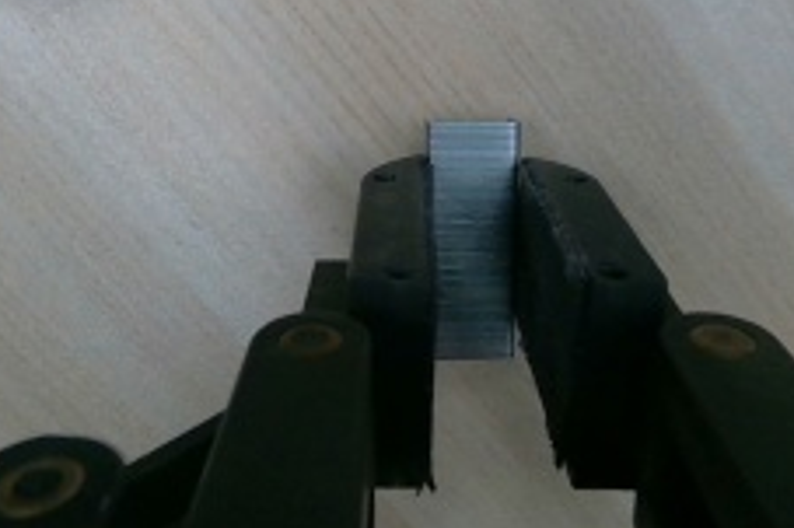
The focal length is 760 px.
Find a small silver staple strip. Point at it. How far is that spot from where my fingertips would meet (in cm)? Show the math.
Where the fingertips would meet: pixel (468, 218), depth ~ 11.2 cm
Small silver staple strip: pixel (473, 148), depth ~ 10.5 cm
Forward = object depth - fingertip depth = 10.5 - 11.2 = -0.7 cm
Right of the fingertips ~ 0.0 cm
Down from the fingertips ~ -1.0 cm
Total distance = sqrt(forward**2 + right**2 + down**2) = sqrt((-0.7)**2 + 0.0**2 + (-1.0)**2) = 1.2 cm
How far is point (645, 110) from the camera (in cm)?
11.8
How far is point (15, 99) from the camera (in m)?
0.112
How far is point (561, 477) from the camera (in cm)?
12.8
